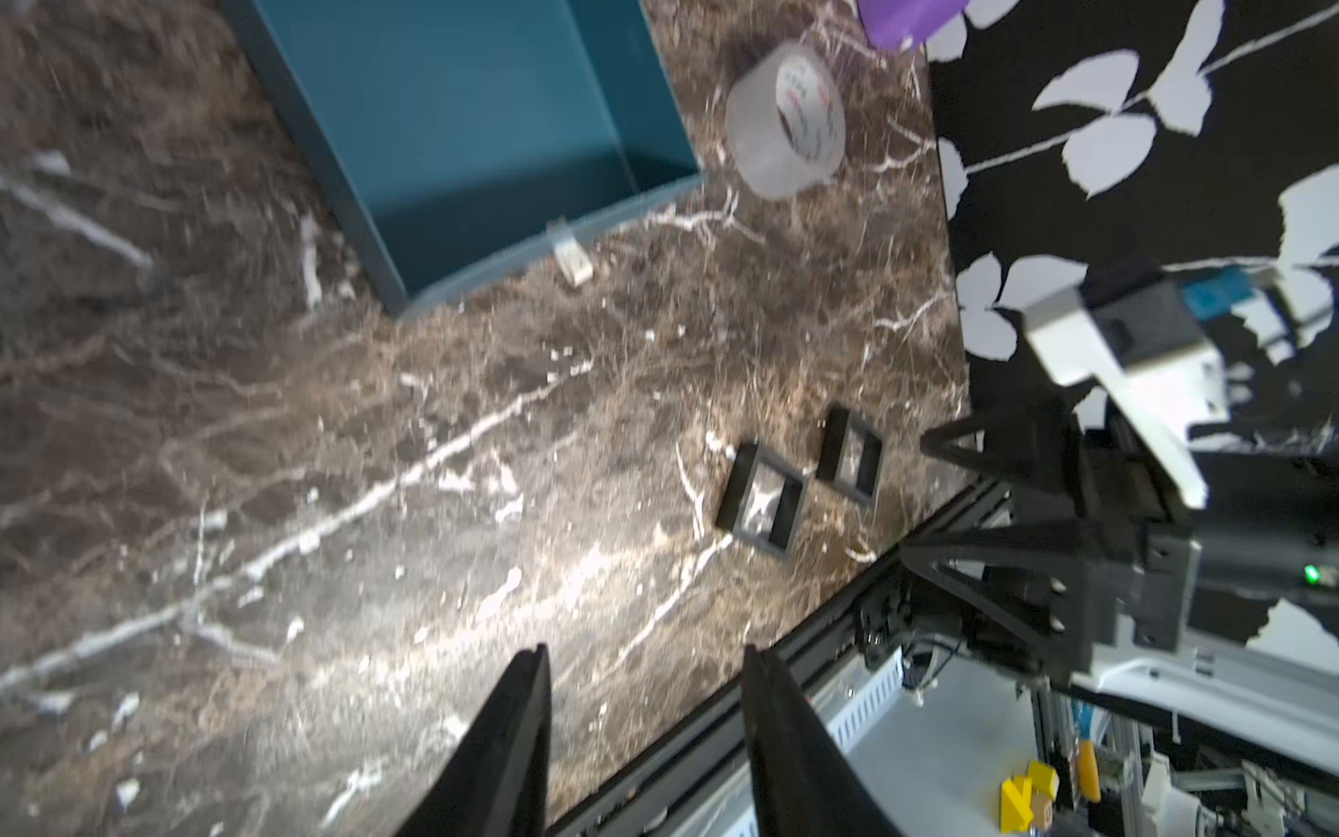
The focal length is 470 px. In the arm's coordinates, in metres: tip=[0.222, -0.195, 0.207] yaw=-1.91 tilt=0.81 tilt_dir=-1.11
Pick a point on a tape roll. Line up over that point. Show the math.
Tape roll: at (811, 114)
Where the gripper would land: (443, 531)
Gap right in the image: about 0.281 m
Gap up in the image: about 0.311 m
Image right, in the arm's axes = (cos(yaw), sin(yaw)) = (cos(-1.91), sin(-1.91)) = (-0.333, -0.943)
Image up, in the arm's axes = (-sin(yaw), cos(yaw)) = (0.943, -0.333)
Move = gap right * image right + gap up * image up = 0.281 * (-0.333, -0.943) + 0.311 * (0.943, -0.333) = (0.200, -0.369) m
New position = tip + move = (0.222, -0.195) + (0.200, -0.369) = (0.422, -0.564) m
Length of the move = sqrt(0.200^2 + (-0.369)^2) = 0.420 m
Lined up before moving (within 0.02 m)? 0.420 >= 0.02, so no
